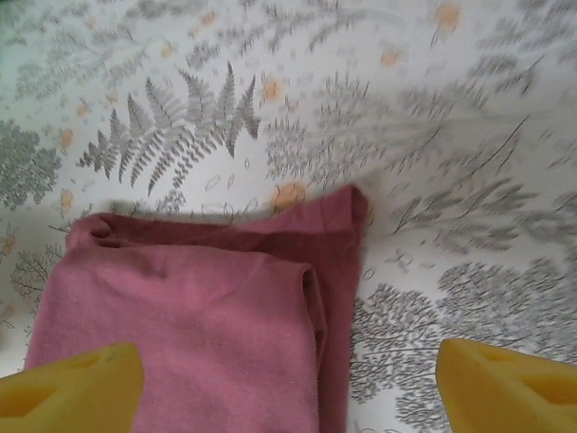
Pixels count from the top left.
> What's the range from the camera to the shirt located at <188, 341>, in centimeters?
Close to 17.0 cm.
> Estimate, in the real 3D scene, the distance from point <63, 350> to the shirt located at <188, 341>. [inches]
Looks like 2.7 in.
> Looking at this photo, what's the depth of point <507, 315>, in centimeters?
Roughly 17.0 cm from the viewpoint.
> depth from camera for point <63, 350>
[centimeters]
It's about 18.1 cm away.
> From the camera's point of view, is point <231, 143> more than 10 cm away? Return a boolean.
True
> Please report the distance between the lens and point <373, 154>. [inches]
It's roughly 8.4 in from the lens.
